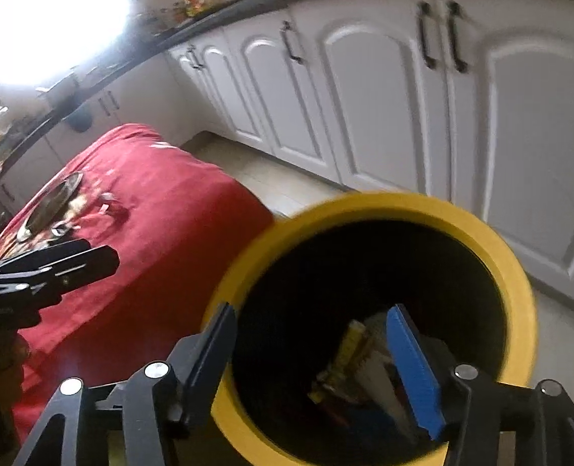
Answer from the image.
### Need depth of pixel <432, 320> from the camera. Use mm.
326mm.

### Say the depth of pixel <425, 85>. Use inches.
19.3in.

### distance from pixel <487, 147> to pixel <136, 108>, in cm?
168.8cm.

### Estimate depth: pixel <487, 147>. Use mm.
461mm.

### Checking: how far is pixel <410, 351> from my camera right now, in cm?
8.8cm.

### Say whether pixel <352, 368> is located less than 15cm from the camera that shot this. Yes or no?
No.

